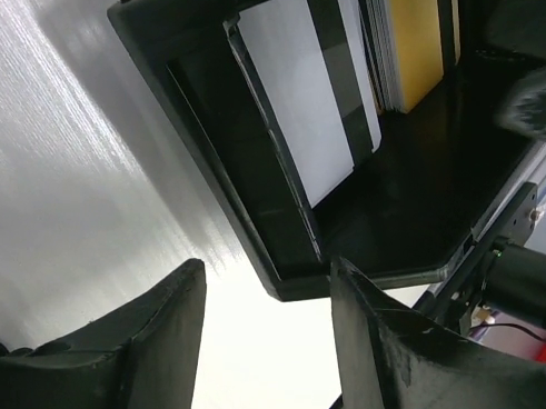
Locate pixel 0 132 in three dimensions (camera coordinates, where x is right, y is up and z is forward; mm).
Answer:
(-74, 20, 116)

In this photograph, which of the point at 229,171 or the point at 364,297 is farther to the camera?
the point at 229,171

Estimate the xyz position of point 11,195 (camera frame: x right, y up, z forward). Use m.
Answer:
(-0.075, 0.003, 0.122)

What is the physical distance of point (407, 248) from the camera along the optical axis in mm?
154

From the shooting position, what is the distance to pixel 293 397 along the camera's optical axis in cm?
25.8

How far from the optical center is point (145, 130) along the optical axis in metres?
0.14

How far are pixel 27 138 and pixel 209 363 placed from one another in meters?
0.13

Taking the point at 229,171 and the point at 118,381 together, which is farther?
the point at 229,171

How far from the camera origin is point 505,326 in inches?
18.70

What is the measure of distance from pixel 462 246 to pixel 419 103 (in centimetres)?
9.2

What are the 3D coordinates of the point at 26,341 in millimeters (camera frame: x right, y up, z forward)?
(-80, -45, 137)

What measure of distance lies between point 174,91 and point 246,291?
0.11m

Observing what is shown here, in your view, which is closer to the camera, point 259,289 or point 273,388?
point 259,289

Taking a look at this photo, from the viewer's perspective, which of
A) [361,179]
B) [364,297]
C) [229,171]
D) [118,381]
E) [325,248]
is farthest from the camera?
[361,179]

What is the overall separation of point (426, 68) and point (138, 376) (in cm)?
19.8

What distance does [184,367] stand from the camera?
0.11 m

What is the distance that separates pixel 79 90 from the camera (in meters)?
0.13

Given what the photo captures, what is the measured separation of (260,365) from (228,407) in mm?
26

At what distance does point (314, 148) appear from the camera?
16.4 cm

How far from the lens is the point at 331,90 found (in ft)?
0.53

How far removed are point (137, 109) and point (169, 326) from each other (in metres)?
0.08

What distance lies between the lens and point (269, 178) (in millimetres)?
133

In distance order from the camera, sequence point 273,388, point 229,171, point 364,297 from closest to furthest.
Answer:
point 364,297 < point 229,171 < point 273,388
